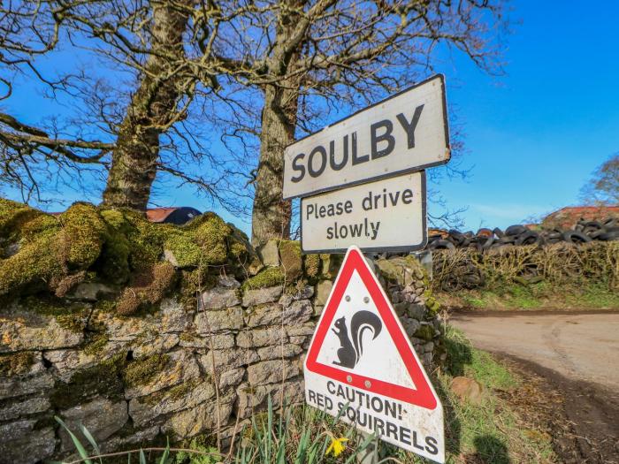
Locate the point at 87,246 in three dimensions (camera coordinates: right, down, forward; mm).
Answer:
(-1273, 81, 1916)

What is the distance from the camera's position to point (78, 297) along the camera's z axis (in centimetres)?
195

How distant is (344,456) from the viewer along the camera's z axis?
7.06ft

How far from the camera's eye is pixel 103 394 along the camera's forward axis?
197 cm

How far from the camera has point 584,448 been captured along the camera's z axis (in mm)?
2855

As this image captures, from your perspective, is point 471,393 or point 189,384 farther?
point 471,393

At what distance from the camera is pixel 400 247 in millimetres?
1491

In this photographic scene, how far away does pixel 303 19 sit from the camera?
16.8ft

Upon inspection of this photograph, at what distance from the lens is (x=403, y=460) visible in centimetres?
238

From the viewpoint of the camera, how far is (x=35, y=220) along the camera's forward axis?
2010mm

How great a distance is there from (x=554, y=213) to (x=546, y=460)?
15927mm

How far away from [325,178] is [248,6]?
444 cm

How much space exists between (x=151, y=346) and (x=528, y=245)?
1152 cm

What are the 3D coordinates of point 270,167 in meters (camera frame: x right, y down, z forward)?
(-0.74, -1.21, 6.29)

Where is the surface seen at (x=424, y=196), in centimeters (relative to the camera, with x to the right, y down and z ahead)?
(50, -16, 147)

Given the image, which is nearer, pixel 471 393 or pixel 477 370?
pixel 471 393

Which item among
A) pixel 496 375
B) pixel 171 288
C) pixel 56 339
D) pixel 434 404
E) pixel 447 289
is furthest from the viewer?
pixel 447 289

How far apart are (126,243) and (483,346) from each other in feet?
19.5

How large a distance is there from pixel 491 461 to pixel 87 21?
6640 millimetres

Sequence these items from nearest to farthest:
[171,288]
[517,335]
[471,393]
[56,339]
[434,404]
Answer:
[434,404]
[56,339]
[171,288]
[471,393]
[517,335]

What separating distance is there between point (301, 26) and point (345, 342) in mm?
5202

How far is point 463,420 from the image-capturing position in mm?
3180

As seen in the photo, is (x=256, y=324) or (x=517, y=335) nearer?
(x=256, y=324)
